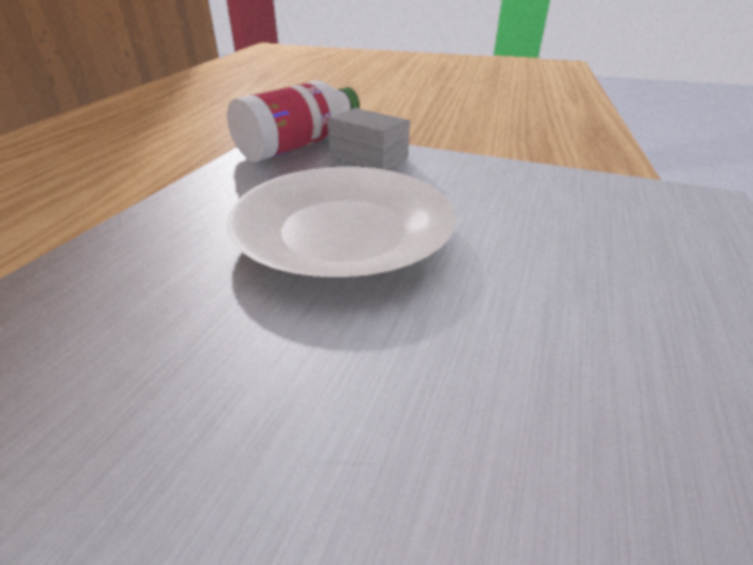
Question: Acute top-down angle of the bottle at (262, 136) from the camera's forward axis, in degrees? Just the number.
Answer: 42

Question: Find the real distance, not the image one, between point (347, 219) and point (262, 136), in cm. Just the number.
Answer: 12.7

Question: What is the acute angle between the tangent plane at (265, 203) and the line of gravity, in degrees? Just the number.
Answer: 69

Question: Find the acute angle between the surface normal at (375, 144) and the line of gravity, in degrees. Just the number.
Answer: 90

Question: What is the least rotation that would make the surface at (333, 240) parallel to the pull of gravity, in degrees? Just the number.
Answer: 90

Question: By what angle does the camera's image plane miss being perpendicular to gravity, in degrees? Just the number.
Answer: 53

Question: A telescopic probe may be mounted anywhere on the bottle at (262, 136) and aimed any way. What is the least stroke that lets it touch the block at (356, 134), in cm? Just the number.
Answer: 1.7

